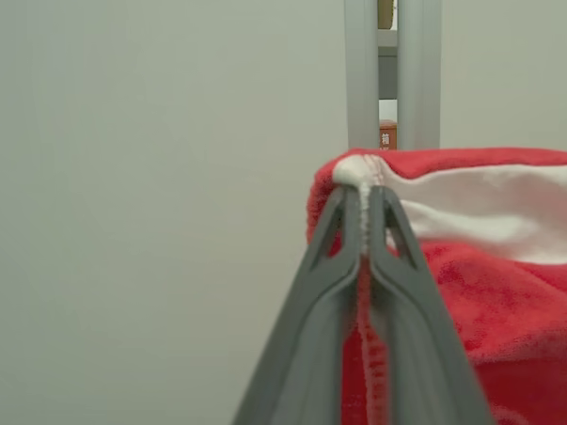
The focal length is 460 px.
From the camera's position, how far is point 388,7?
0.374 metres

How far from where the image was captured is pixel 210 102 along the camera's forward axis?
14.51 inches

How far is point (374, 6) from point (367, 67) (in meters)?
0.052

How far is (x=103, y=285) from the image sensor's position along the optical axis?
0.388m

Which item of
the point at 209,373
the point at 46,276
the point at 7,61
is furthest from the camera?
the point at 209,373

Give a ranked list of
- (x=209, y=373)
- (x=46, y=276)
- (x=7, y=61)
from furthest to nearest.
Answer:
(x=209, y=373), (x=46, y=276), (x=7, y=61)

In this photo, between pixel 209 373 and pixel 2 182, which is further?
pixel 209 373

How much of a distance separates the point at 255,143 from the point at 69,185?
0.143 m

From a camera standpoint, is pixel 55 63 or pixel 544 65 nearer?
pixel 55 63

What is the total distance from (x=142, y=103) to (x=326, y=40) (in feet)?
0.507

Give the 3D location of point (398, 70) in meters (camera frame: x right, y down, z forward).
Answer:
(0.101, -0.125, 0.386)

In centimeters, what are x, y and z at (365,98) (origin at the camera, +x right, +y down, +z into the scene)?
(7.1, -9.9, 38.6)

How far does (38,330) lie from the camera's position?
1.272ft

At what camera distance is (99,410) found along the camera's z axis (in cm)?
41.1

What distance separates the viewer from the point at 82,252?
38.0 centimetres

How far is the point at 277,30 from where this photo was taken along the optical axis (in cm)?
36.4

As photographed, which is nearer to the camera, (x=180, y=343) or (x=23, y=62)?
(x=23, y=62)

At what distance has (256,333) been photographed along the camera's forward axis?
1.373ft

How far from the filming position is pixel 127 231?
1.252 ft

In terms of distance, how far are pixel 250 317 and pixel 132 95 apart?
0.207m

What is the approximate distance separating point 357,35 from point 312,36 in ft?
0.129

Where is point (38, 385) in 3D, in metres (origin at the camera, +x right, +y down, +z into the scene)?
(-0.192, 0.136, 0.397)

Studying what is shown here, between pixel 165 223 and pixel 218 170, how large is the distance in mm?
59
